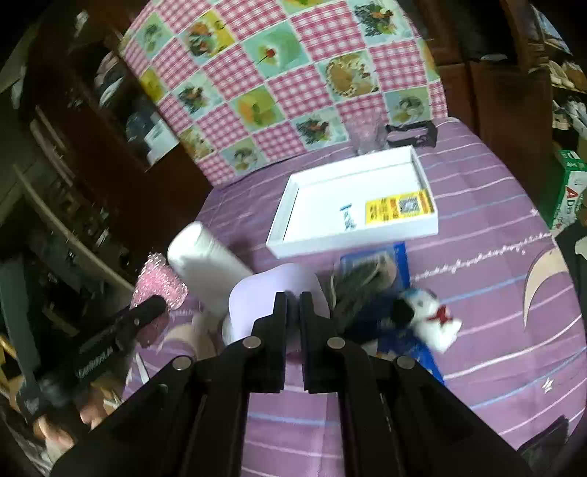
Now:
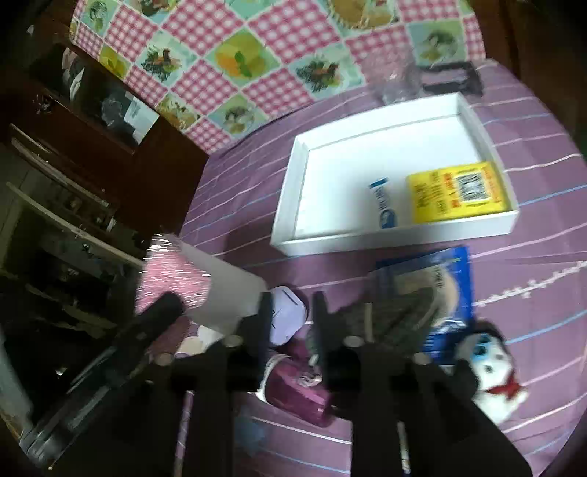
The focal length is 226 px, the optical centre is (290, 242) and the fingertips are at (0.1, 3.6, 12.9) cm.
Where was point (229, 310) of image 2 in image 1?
[221, 288]
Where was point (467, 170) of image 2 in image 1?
[407, 196]
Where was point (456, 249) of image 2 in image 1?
[395, 243]
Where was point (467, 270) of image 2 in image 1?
[404, 257]
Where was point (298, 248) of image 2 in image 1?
[285, 249]
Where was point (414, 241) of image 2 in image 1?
[367, 240]
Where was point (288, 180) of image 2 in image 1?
[282, 205]
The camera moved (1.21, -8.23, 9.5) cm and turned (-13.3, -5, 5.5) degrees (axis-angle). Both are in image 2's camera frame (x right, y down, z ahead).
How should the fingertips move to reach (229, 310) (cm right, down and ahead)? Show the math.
Same point in image 1: (221, 288)
Lens distortion: small
Corrected for the turn = (221, 288) rotated by (13.3, 5, -5.5) degrees = (245, 240)
Parallax in y = 240 − 310 = -70 px
Pixels from centre = 240 − 242 = -2 px
Depth = (focal length × move down − pixels from centre × move ahead) ÷ parallax = (226 × (-8.23) − (-2) × 9.5) ÷ (-70) = (-1859.98 − (-19)) ÷ (-70) = -1840.98 ÷ (-70) = 26.3 cm
Right of the camera ≈ -7.6 cm
Down from the camera ≈ 8.5 cm
From the fingertips = (right, down, depth) − fingertips = (-7.6, 8.5, 26.3) − (0.1, 3.6, 12.9) = (-7.7, 4.9, 13.4) cm
Would the fingertips close on that exact spot? no
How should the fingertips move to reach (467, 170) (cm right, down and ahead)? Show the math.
Same point in image 1: (407, 196)
Lens distortion: too large to triangulate
Depth by eye ≈ 17.0 cm
Right of the camera ≈ 18.1 cm
Down from the camera ≈ -7.3 cm
From the fingertips = (right, down, depth) − fingertips = (18.1, -7.3, 17.0) − (0.1, 3.6, 12.9) = (18.0, -10.9, 4.1) cm
Would the fingertips close on that exact spot? no
